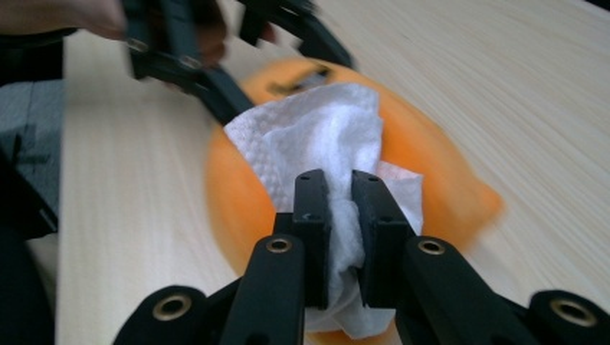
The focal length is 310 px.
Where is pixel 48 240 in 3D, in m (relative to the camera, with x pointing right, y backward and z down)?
(-0.237, -0.287, 0.062)

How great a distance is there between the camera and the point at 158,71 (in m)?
0.141

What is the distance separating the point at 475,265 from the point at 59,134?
149.7 centimetres

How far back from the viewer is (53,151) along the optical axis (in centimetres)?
116.6

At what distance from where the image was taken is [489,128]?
0.254 metres

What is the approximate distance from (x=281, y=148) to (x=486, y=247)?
15.0 centimetres

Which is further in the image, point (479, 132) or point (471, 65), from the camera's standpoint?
point (471, 65)

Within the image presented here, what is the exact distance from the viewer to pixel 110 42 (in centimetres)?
33.9

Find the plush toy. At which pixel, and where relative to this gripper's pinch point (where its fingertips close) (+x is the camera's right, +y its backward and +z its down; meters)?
[432, 173], offset (0.039, -0.005, -0.008)

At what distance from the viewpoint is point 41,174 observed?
3.601 ft

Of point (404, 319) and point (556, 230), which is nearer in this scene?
point (404, 319)

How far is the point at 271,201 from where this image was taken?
0.109 m

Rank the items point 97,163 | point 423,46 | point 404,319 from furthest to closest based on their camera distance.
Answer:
1. point 423,46
2. point 97,163
3. point 404,319

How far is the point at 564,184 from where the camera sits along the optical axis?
8.61 inches

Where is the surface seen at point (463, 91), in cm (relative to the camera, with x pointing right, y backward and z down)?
(14.6, -28.3, -7.5)

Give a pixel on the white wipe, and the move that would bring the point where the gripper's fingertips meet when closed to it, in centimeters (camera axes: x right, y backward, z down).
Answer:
(317, 144), offset (-0.4, -0.8, -1.9)

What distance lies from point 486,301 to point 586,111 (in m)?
0.308

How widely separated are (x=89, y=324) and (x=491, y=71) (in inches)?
14.71

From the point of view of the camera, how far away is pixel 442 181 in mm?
116
